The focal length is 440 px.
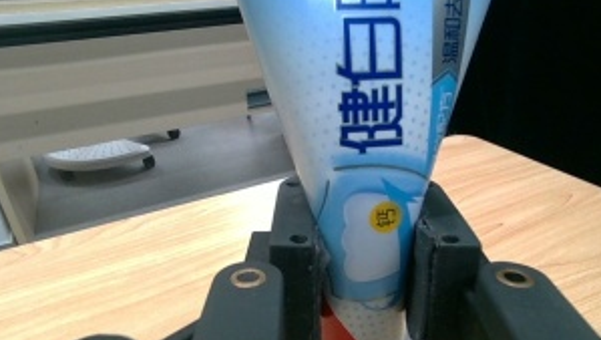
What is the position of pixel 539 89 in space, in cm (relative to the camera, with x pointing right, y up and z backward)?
(60.7, 20.4, -109.2)

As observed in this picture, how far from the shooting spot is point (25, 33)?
948mm

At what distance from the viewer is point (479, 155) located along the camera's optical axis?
51.9 cm

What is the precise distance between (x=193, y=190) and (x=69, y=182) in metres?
0.57

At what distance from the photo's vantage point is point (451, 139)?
1.863 ft

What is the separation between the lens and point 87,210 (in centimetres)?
165.2

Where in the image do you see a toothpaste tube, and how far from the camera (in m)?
(358, 115), 0.078 m

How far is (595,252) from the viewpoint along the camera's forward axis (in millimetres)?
339

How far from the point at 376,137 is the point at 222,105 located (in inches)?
58.34

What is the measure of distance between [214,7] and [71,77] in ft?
1.62

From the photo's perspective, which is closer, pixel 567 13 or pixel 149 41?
pixel 567 13

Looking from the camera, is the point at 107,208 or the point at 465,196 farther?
the point at 107,208

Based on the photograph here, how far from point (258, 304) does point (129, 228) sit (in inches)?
14.61

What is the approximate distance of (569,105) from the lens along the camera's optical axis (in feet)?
3.32

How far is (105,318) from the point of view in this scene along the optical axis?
29.5 cm

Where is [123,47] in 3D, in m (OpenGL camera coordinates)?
(-0.524, 0.363, -1.310)

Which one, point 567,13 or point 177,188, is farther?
point 177,188

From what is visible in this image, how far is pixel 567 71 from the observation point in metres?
1.00
